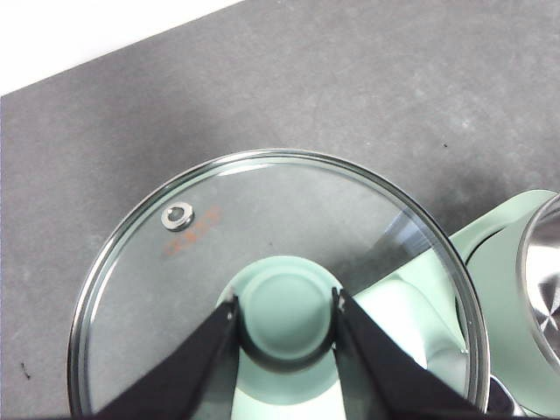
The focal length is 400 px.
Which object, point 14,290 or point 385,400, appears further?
point 14,290

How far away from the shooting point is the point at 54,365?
33.5cm

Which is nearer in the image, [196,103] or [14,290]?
[14,290]

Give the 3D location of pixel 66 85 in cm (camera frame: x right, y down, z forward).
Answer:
(-24.1, -13.7, 43.6)

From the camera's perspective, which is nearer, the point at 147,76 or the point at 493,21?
the point at 147,76

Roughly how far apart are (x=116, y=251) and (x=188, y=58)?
0.361m

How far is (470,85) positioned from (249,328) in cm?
46.3

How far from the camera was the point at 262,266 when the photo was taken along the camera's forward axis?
0.118 m

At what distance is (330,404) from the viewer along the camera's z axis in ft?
0.460

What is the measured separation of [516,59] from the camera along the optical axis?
1.607 ft

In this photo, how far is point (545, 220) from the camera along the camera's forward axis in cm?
25.2

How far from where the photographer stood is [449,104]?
0.458m

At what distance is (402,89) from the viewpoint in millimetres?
462

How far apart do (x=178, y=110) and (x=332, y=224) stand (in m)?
0.207

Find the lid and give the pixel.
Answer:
(176, 246)

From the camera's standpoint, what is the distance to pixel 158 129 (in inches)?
16.67

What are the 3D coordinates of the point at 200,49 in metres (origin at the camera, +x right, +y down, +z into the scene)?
(-0.100, -0.188, 0.465)

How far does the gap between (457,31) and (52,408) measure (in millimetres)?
586
